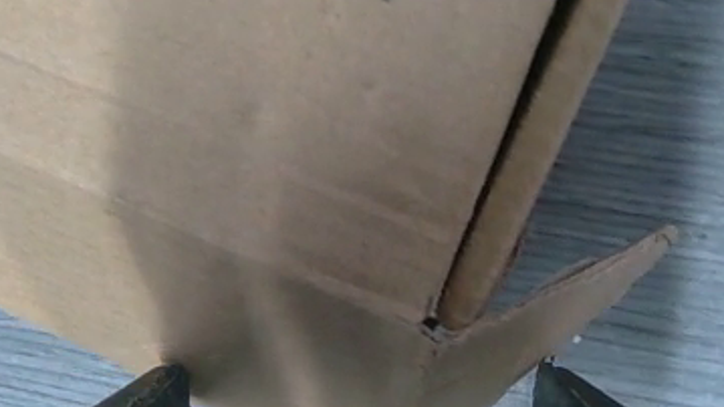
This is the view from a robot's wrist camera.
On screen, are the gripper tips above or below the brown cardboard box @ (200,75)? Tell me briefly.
The gripper tips appear below the brown cardboard box @ (200,75) in the picture.

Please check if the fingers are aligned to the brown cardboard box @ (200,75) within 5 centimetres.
no

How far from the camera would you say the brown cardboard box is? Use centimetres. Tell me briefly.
10.3 centimetres or so.

